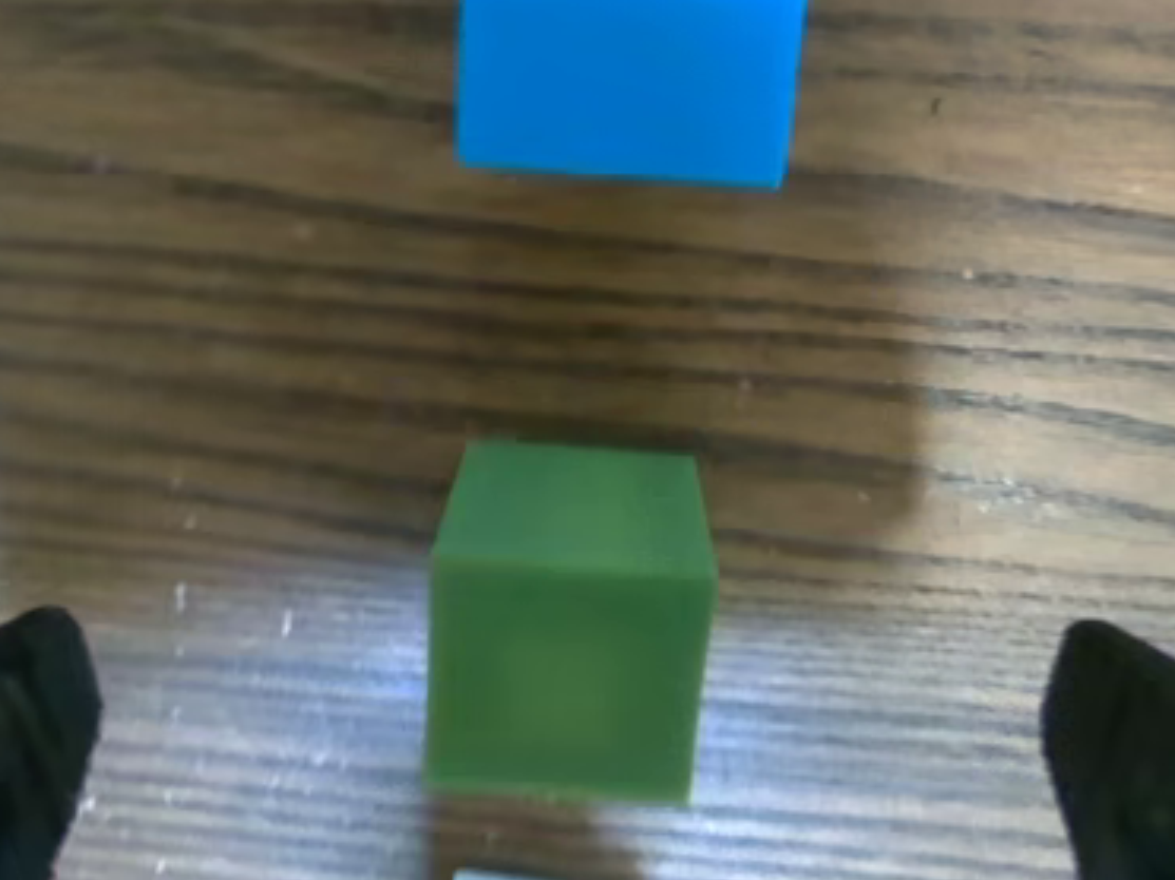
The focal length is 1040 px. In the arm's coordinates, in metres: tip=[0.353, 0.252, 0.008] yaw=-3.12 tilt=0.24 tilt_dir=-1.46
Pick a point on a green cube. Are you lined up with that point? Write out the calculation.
Green cube: pixel (571, 549)
Spot straight below the gripper: (565, 667)
Offset right in the image ≈ 0.000 m
Offset up in the image ≈ 0.013 m
Image right, in the arm's axes = (cos(yaw), sin(yaw)) = (cos(-3.12), sin(-3.12)) = (-1.000, -0.022)
Image up, in the arm's axes = (-sin(yaw), cos(yaw)) = (0.022, -1.000)
Move = offset right × image right + offset up × image up = 0.000 × (-1.000, -0.022) + 0.013 × (0.022, -1.000) = (0.000, -0.013) m
Goal = tip + move = (0.353, 0.252) + (0.000, -0.013) = (0.353, 0.239) m
Length of the move = √(0.000² + (-0.013)²) = 0.013 m
Lined up (within 0.02 m)? 0.013 < 0.02, so yes
